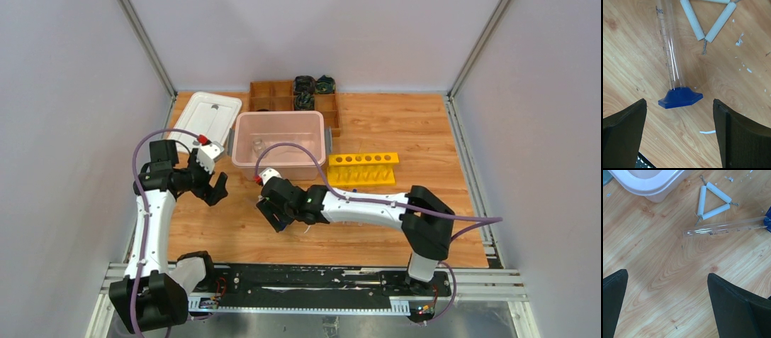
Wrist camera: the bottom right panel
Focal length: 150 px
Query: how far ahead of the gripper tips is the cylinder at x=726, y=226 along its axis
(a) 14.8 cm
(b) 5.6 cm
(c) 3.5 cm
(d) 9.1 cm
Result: a
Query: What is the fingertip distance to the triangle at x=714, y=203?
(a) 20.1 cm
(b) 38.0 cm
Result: a
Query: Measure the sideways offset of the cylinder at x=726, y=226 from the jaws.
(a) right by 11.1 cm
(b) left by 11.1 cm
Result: a
